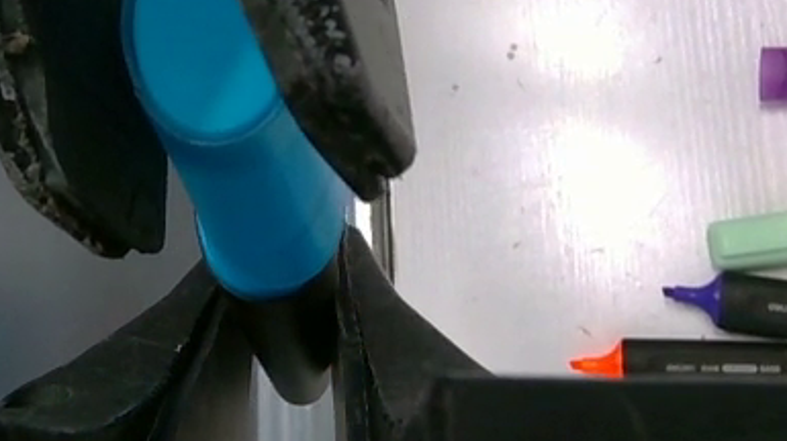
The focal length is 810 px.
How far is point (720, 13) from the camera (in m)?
0.41
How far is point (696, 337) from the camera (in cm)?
38.6
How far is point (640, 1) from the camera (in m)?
0.44
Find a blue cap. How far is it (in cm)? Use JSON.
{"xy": [270, 201], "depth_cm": 8.1}
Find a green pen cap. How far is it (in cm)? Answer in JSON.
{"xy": [779, 239], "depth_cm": 36.4}
